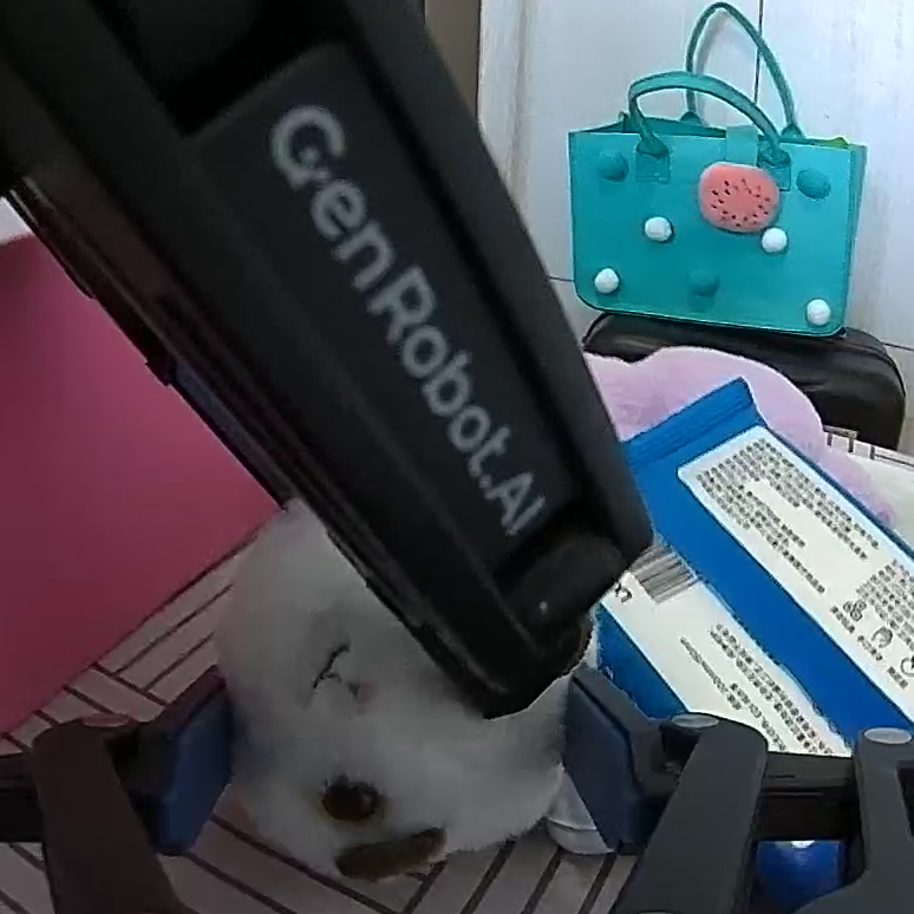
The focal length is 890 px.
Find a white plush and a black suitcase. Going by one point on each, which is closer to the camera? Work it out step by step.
White plush: pixel (347, 719), depth ≈ 12.3 cm
Black suitcase: pixel (847, 373), depth ≈ 79.6 cm
Compare the depths: 12.3 < 79.6
Closer to the camera: white plush
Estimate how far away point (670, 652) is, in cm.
17.0
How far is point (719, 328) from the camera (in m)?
0.863
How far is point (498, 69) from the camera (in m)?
1.008
